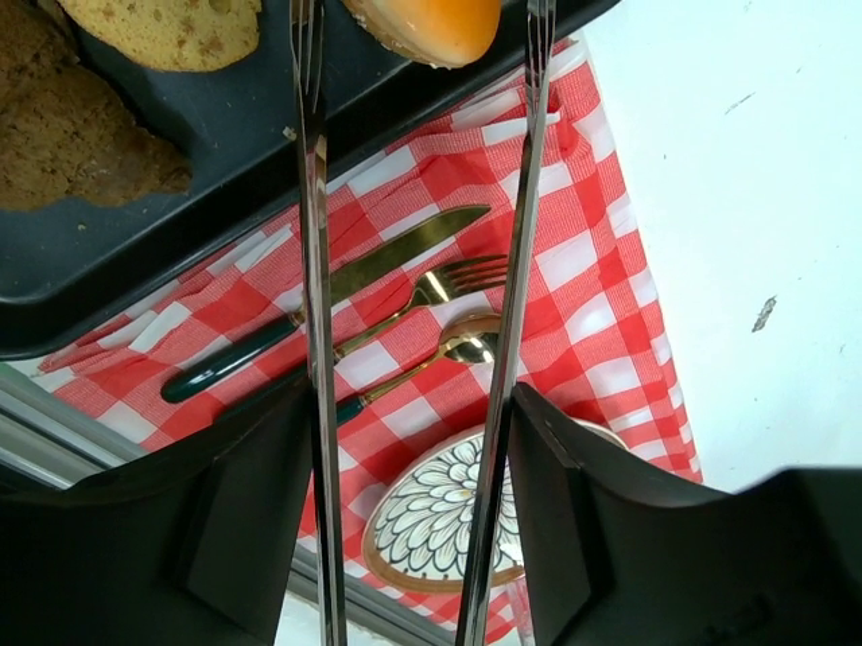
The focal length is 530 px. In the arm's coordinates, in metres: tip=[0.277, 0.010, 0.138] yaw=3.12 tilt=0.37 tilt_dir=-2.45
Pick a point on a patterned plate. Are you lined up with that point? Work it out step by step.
Patterned plate: at (438, 518)
Going straight down, the gripper lands at: (344, 212)
Gap right in the picture: about 0.048 m
Gap up in the picture: about -0.262 m
Picture right, in the arm's axes = (cos(yaw), sin(yaw)) = (cos(3.12), sin(3.12)) = (-1.000, 0.022)
Picture up, in the arm's axes = (-sin(yaw), cos(yaw)) = (-0.022, -1.000)
Move = gap right * picture right + gap up * picture up = 0.048 * (-1.000, 0.022) + (-0.262) * (-0.022, -1.000) = (-0.042, 0.263) m
Goal = tip + move = (0.277, 0.010) + (-0.042, 0.263) = (0.235, 0.273) m
Distance to move = sqrt((-0.042)^2 + 0.263^2) = 0.266 m
Lined up (within 0.02 m)? 0.266 >= 0.02, so no
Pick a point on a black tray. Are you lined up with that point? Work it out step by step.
Black tray: at (229, 135)
Going straight down, the gripper lands at: (344, 212)
Gap right in the picture: about -0.043 m
Gap up in the picture: about 0.037 m
Picture right, in the arm's axes = (cos(yaw), sin(yaw)) = (cos(3.12), sin(3.12)) = (-1.000, 0.022)
Picture up, in the arm's axes = (-sin(yaw), cos(yaw)) = (-0.022, -1.000)
Move = gap right * picture right + gap up * picture up = -0.043 * (-1.000, 0.022) + 0.037 * (-0.022, -1.000) = (0.042, -0.038) m
Goal = tip + move = (0.277, 0.010) + (0.042, -0.038) = (0.319, -0.028) m
Distance to move = sqrt(0.042^2 + (-0.038)^2) = 0.057 m
Lined up (within 0.02 m)? 0.057 >= 0.02, so no
